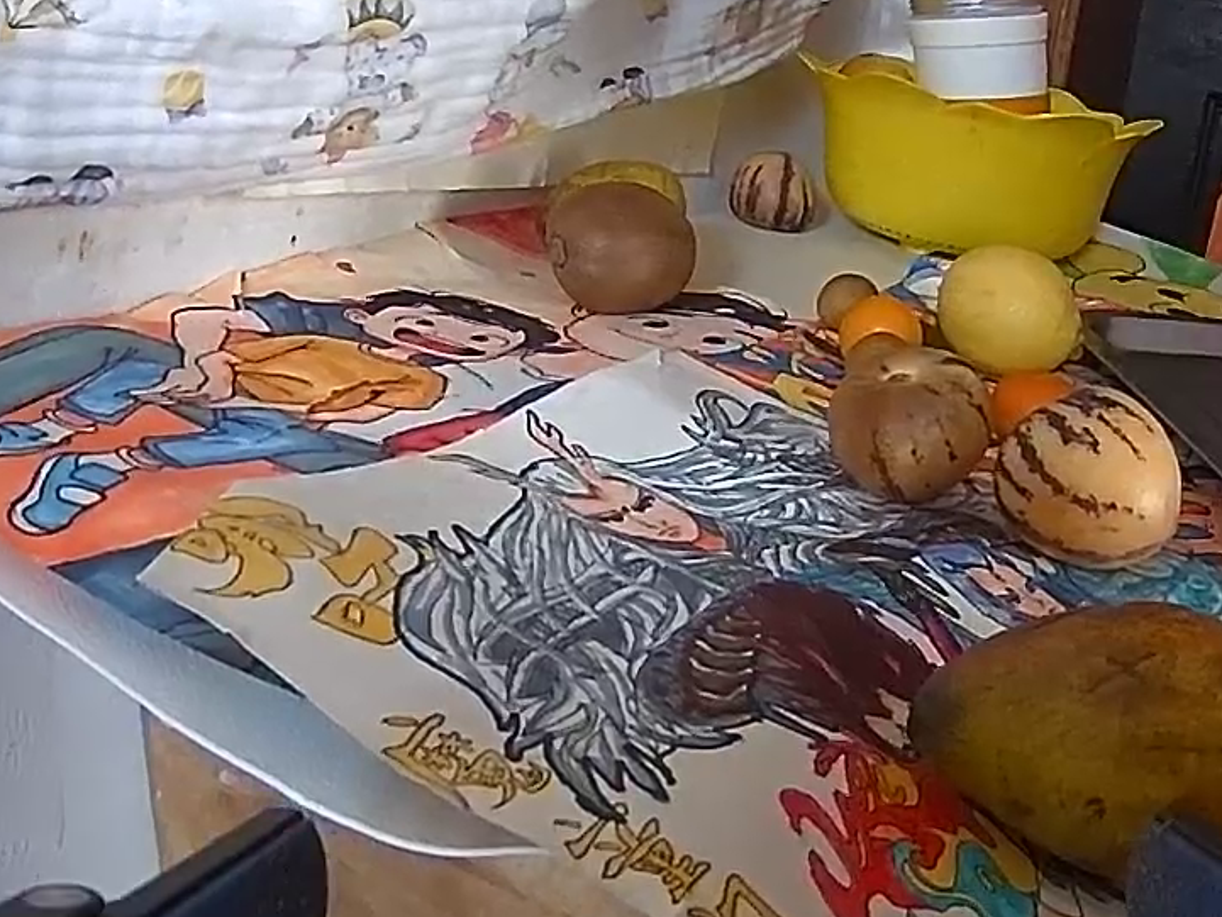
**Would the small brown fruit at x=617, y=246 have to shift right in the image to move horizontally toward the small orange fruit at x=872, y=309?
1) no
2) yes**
2)

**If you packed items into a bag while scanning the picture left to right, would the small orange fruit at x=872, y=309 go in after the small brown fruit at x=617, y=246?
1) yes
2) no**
1)

